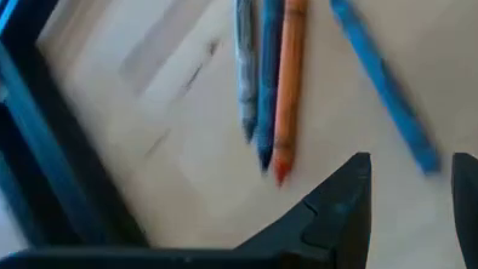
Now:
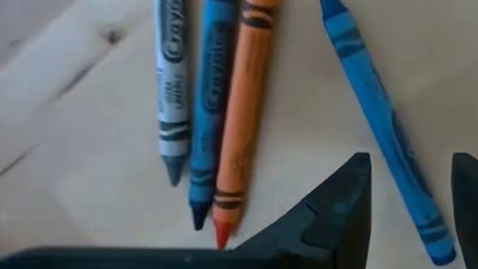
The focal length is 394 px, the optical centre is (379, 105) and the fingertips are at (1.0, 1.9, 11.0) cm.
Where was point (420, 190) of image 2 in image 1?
[411, 119]
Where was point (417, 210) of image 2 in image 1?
[409, 133]
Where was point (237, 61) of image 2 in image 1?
[282, 45]
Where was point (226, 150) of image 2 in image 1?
[279, 108]
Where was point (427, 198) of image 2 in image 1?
[416, 122]
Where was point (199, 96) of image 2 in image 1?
[261, 72]
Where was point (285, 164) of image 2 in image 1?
[320, 116]
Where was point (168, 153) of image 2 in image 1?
[244, 116]
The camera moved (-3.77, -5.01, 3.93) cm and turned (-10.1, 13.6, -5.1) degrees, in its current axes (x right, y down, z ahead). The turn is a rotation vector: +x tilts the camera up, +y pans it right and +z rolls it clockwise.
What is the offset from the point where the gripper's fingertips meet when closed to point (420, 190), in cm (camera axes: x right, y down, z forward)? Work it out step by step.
Same point in image 1: (411, 119)
Lens distortion: small
Without the rotation = (411, 119) rotated by (10.1, -13.6, 5.1) degrees = (318, 47)
Disparity in y = 47 - 190 = -143 px
Pixels from centre = 47 - 105 = -58 px
Depth = (focal length * move down - pixels from centre * move ahead) / disparity = (394 * (-5.01) - (-58) * 3.93) / (-143) = (-1973.94 - (-227.94)) / (-143) = -1746 / (-143) = 12.2 cm
Right of the camera = (x - centre x) * depth / focal length = (420 - 379) * 12.2 / 394 = 1.3 cm
Down from the camera = (y - centre y) * depth / focal length = (190 - 105) * 12.2 / 394 = 2.6 cm
From the fingertips = (right, down, depth) - fingertips = (1.3, 2.6, 12.2) - (1.0, 1.9, 11.0) = (0.3, 0.7, 1.2) cm
Between the fingers? maybe
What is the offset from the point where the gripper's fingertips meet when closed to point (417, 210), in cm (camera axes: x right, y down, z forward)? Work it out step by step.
Same point in image 1: (409, 133)
Lens distortion: small
Without the rotation = (409, 133) rotated by (10.1, -13.6, 5.1) degrees = (315, 61)
Disparity in y = 61 - 210 = -149 px
Pixels from centre = 61 - 105 = -44 px
Depth = (focal length * move down - pixels from centre * move ahead) / disparity = (394 * (-5.01) - (-44) * 3.93) / (-149) = (-1973.94 - (-172.92)) / (-149) = -1801.02 / (-149) = 12.1 cm
Right of the camera = (x - centre x) * depth / focal length = (417 - 379) * 12.1 / 394 = 1.2 cm
Down from the camera = (y - centre y) * depth / focal length = (210 - 105) * 12.1 / 394 = 3.2 cm
From the fingertips = (right, down, depth) - fingertips = (1.2, 3.2, 12.1) - (1.0, 1.9, 11.0) = (0.2, 1.3, 1.1) cm
Between the fingers? maybe
